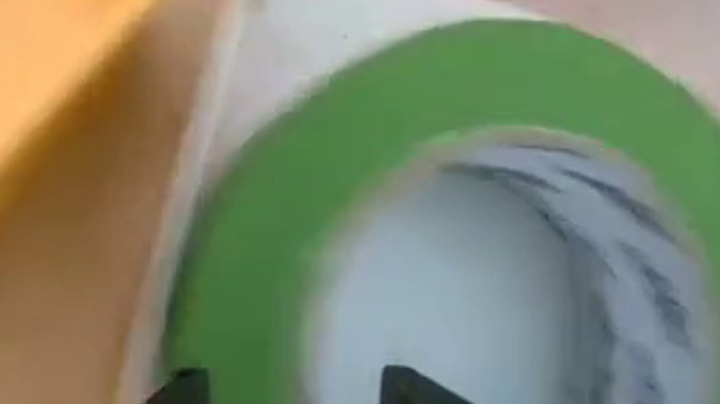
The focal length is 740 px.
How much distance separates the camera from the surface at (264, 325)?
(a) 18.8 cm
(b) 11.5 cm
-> (b)
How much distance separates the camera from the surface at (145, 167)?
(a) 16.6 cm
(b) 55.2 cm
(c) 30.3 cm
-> (a)
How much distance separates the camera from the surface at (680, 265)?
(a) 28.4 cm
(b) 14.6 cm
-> (b)
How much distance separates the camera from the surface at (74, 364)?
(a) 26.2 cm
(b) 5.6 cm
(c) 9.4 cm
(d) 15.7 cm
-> (d)
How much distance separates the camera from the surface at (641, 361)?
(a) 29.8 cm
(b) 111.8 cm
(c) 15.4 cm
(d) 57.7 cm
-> (c)
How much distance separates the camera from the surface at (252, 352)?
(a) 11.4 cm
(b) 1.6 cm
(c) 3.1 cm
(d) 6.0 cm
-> (a)
